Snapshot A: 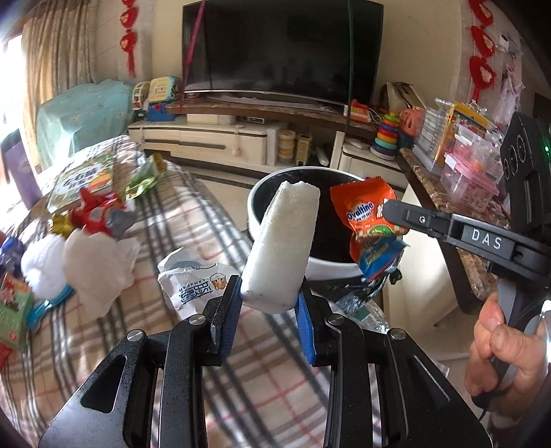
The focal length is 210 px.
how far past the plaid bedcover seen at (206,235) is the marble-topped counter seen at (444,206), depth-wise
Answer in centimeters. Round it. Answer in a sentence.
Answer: That's about 15 centimeters.
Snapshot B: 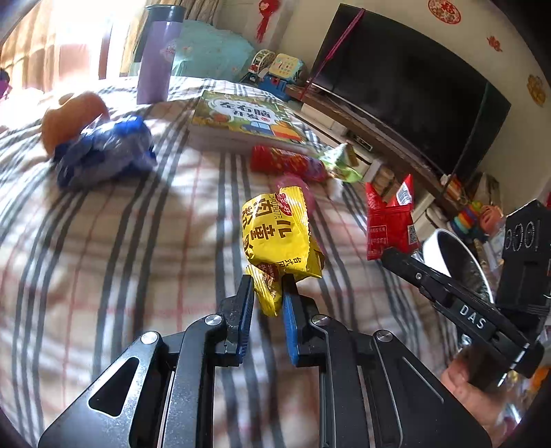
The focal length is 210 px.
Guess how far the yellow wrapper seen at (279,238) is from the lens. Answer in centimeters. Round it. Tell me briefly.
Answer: Somewhere near 10 centimeters.
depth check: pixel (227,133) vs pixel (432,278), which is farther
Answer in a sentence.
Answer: That's pixel (227,133).
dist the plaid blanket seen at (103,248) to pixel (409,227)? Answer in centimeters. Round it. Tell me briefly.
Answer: Roughly 24 centimeters in a straight line.
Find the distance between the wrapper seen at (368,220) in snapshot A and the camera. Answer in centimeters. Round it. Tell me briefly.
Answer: About 16 centimeters.
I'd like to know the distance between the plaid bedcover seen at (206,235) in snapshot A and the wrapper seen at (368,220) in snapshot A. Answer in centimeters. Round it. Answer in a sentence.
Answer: It comes to 17 centimeters.
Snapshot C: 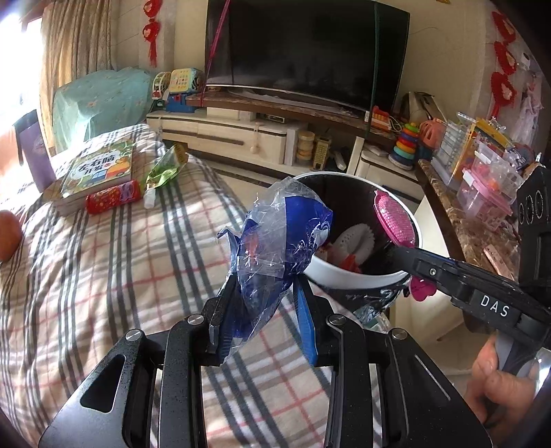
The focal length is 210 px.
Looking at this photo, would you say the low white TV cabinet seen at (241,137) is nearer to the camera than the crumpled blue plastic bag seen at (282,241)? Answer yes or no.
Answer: No
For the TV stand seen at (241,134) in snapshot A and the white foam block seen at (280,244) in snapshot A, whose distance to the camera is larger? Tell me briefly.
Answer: The TV stand, by depth.
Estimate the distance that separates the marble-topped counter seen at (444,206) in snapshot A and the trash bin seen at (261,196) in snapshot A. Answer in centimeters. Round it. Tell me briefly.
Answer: Straight line: 46 centimeters.
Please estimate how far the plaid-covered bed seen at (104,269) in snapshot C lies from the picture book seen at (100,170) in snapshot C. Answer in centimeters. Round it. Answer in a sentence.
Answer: The distance is about 21 centimeters.
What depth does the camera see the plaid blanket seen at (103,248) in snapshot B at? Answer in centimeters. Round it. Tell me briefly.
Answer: About 12 centimeters from the camera.
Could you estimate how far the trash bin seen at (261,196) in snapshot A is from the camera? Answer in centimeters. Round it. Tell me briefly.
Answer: Maybe 28 centimeters.
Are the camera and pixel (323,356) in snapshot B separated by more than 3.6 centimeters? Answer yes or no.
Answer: Yes
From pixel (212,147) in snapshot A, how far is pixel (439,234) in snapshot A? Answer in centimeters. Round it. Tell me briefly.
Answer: Close to 126 centimeters.
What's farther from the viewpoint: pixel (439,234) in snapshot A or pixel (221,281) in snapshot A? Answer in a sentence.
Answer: I'd go with pixel (221,281) in snapshot A.
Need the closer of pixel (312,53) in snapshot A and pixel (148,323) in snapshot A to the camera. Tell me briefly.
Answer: Looks like pixel (148,323) in snapshot A.
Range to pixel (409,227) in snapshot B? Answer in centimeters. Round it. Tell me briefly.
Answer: Around 15 centimeters.
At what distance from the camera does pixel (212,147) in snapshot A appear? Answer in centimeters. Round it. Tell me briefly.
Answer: 119 centimeters.
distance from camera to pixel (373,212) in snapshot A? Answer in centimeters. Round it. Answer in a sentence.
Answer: I'd estimate 16 centimeters.
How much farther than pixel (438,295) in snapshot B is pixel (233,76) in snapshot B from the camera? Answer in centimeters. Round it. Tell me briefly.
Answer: 122 centimeters, approximately.
